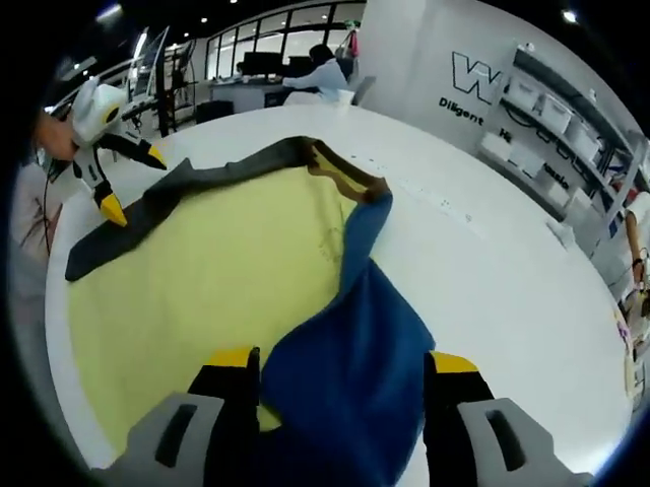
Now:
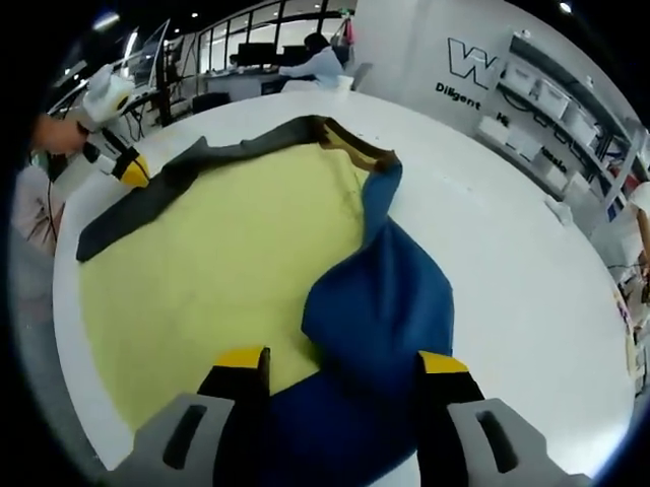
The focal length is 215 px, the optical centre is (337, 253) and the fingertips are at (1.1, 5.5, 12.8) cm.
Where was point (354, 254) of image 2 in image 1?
[327, 307]
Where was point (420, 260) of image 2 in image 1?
[401, 315]
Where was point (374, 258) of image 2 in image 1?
[347, 313]
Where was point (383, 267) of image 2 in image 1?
[356, 325]
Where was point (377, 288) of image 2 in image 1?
[347, 350]
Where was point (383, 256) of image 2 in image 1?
[358, 311]
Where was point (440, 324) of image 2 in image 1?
[412, 389]
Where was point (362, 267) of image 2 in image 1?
[333, 324]
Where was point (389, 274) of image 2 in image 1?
[361, 335]
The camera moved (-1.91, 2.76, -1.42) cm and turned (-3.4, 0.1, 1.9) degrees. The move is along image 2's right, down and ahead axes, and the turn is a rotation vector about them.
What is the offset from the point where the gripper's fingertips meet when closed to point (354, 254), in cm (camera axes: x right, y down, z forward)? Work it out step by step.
Same point in image 1: (327, 307)
Lens distortion: small
Without the rotation = (327, 307) rotated by (3.4, -0.1, -1.9) degrees = (328, 294)
Shift in y = 294 - 254 = 40 px
Pixels from centre = 294 - 253 = 41 px
Depth = (focal length × move down - pixels from centre × move ahead) / shift = (215 × 2.76 - 41 × (-1.42)) / 40 = (593.4 - (-58.22)) / 40 = 651.62 / 40 = 16.3 cm
Right of the camera = (x - centre x) × depth / focal length = (354 - 337) × 16.3 / 215 = 1.3 cm
Down from the camera = (y - centre y) × depth / focal length = (254 - 253) × 16.3 / 215 = 0.1 cm
From the fingertips = (right, down, depth) - fingertips = (1.3, 0.1, 16.3) - (1.1, 5.5, 12.8) = (0.2, -5.4, 3.5) cm
Would the fingertips close on that exact spot? no
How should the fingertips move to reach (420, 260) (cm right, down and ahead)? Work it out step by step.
Same point in image 1: (401, 315)
Lens distortion: too large to triangulate
Estimated depth ≈ 16.8 cm
Right of the camera ≈ 6.9 cm
Down from the camera ≈ 0.6 cm
From the fingertips = (right, down, depth) - fingertips = (6.9, 0.6, 16.8) - (1.1, 5.5, 12.8) = (5.8, -4.9, 4.0) cm
Would the fingertips close on that exact spot? no
